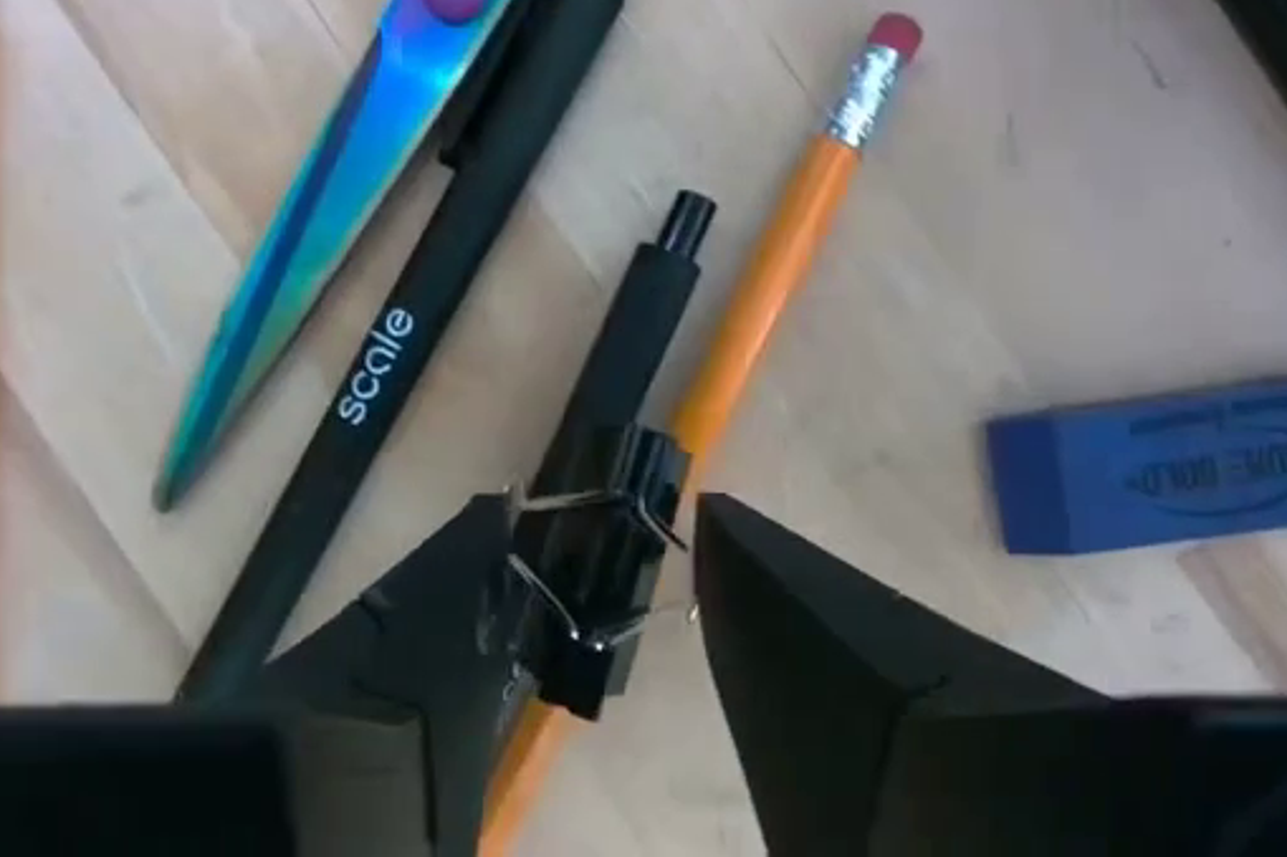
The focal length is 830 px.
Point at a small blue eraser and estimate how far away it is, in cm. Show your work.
Location: (1214, 463)
Edges: (1167, 399), (1186, 539)
Span in pixels = √((1186 − 1167)² + (539 − 399)²) = 141 px
True span ≈ 2.0 cm
Distance from the camera = focal length × true span / span in pixels = 830 × 2.0 / 141 = 11.8 cm
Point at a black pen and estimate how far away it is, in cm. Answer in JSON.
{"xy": [580, 11], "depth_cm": 11.7}
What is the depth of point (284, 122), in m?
0.129
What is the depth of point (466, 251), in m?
0.120
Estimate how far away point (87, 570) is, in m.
0.134
